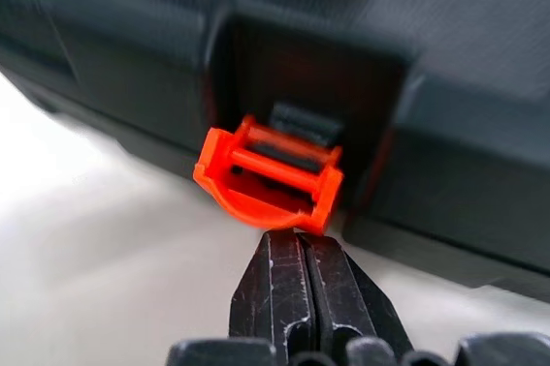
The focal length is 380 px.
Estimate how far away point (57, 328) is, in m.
0.104
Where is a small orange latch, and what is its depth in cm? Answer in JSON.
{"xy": [269, 177], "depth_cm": 8.3}
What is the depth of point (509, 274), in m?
0.082
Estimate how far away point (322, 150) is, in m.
0.077
